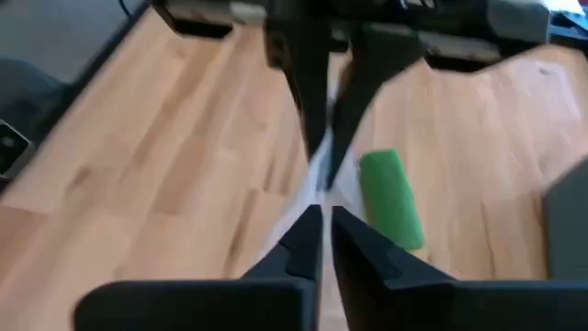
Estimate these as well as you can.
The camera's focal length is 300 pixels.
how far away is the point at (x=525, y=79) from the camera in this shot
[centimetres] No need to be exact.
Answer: Looks like 46 centimetres.
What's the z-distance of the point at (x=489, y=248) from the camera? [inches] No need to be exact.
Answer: Its depth is about 12 inches.
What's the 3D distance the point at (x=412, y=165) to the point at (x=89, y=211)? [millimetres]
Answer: Close to 350 millimetres.
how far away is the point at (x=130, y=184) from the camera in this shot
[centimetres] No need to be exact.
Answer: Roughly 31 centimetres from the viewpoint.
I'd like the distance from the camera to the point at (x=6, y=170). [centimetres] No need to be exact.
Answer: About 28 centimetres from the camera.
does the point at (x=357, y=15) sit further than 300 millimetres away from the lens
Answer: No.
